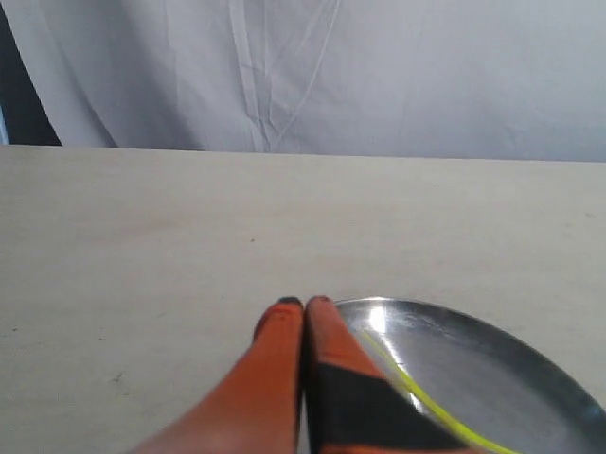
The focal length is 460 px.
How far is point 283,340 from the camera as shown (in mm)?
92

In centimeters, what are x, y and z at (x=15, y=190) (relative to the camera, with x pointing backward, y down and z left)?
(-53.4, -1.7, 32.3)

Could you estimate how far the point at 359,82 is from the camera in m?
0.82

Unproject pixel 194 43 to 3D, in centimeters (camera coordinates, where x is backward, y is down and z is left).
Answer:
(-74.0, -25.7, 16.8)

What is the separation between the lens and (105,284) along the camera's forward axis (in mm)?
415

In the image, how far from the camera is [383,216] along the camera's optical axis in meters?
0.58

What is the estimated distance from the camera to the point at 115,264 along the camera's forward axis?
0.44 m

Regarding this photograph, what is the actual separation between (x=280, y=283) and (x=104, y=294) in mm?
154

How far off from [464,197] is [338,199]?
0.19 metres

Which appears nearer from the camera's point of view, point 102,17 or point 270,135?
point 102,17

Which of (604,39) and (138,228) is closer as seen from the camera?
(138,228)

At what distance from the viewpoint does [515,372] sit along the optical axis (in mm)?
353

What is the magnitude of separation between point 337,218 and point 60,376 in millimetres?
332

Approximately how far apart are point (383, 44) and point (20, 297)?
25.43 inches

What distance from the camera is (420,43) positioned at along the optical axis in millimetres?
798

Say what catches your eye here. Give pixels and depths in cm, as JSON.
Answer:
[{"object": "plate", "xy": [491, 370], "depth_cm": 36.0}, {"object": "stick", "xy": [427, 403], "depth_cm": 33.9}]

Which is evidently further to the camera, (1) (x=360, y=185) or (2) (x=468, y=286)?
(1) (x=360, y=185)

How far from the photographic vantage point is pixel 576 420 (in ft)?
1.03
